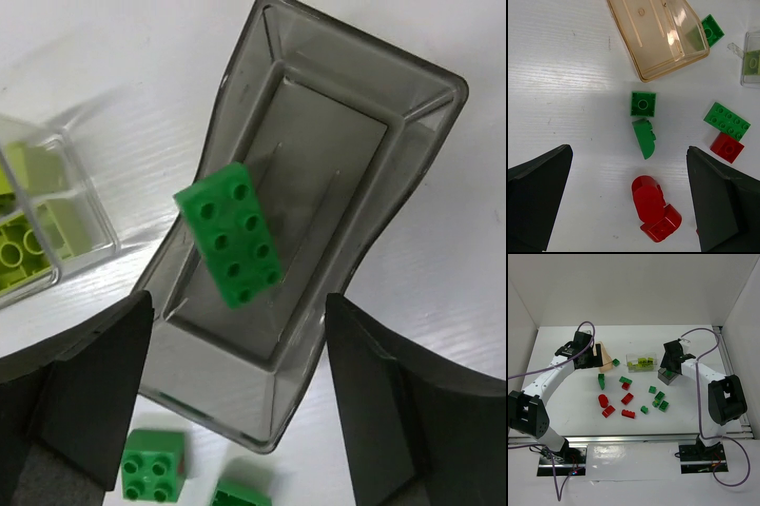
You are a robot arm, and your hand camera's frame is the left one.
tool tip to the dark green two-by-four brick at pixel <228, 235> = 26 mm.
